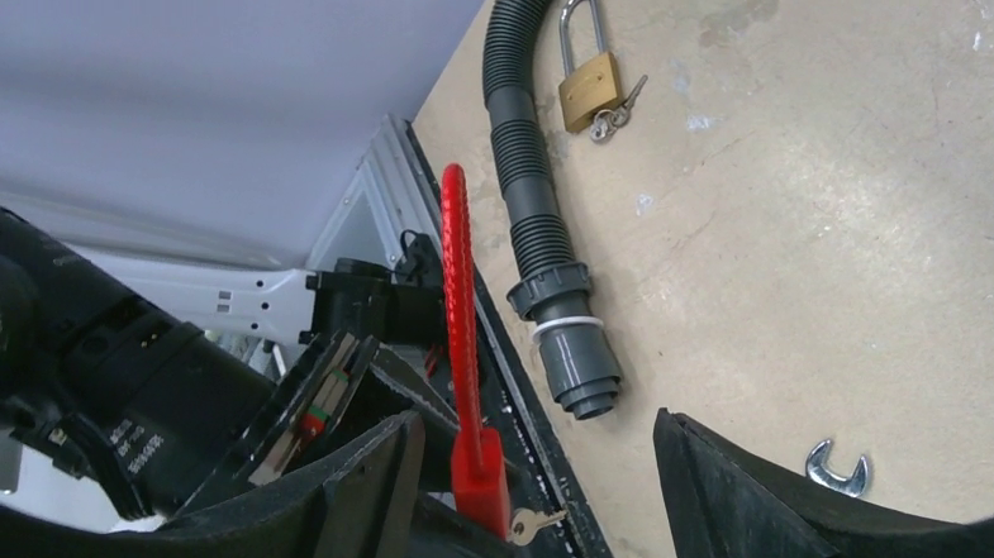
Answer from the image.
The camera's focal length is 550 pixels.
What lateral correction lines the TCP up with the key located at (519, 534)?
0.009 metres to the left

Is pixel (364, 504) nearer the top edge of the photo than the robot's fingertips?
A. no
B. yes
A

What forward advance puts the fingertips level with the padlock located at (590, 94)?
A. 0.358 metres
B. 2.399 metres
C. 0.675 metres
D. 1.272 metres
A

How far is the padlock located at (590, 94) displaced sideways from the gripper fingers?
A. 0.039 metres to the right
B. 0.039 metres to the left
A

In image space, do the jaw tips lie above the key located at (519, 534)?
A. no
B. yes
B

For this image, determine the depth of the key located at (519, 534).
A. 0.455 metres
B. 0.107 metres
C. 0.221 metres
C

